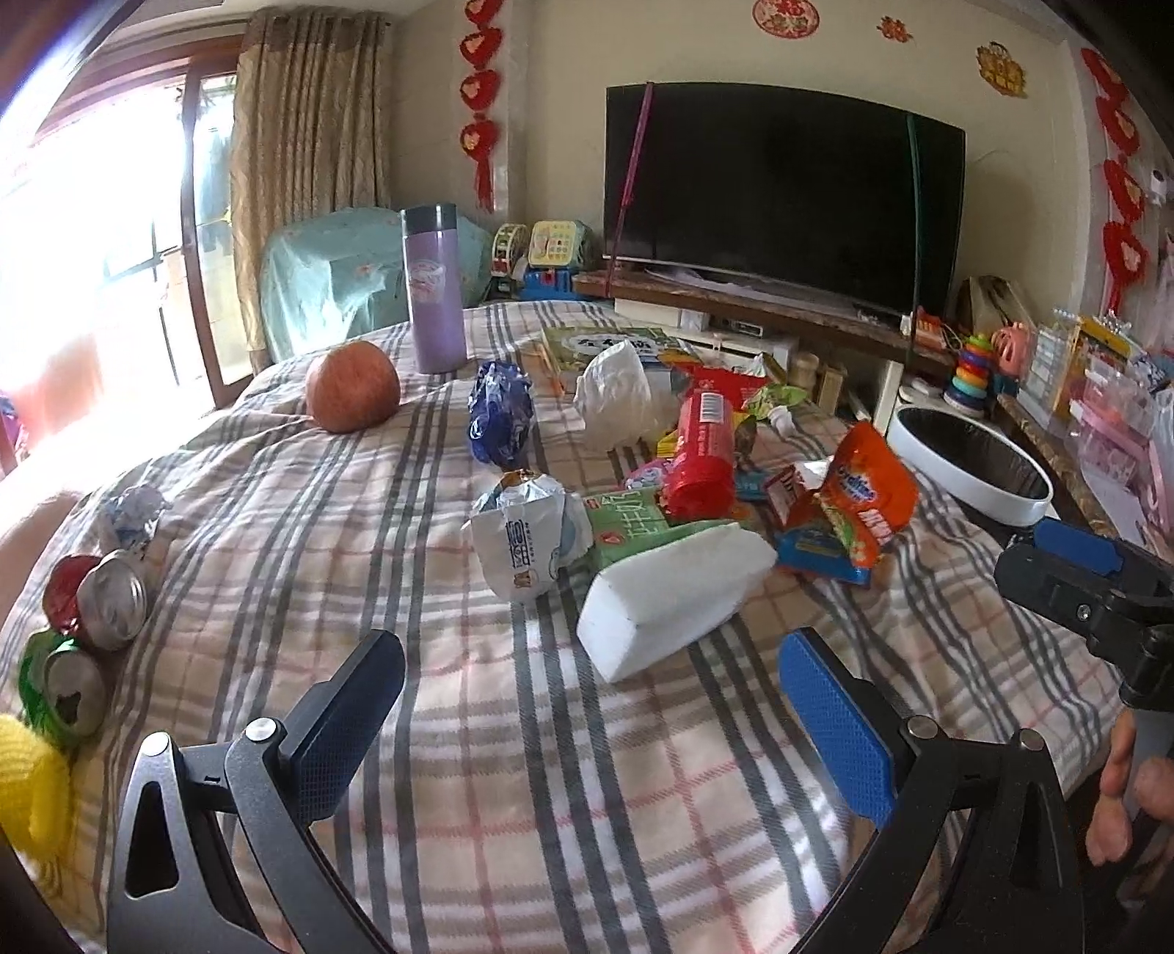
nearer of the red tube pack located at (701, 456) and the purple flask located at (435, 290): red tube pack
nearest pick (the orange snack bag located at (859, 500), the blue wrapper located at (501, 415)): orange snack bag
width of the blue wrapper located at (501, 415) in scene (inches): 2
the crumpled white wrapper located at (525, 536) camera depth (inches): 9
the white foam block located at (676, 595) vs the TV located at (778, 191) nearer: white foam block
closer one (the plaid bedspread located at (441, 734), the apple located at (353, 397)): plaid bedspread
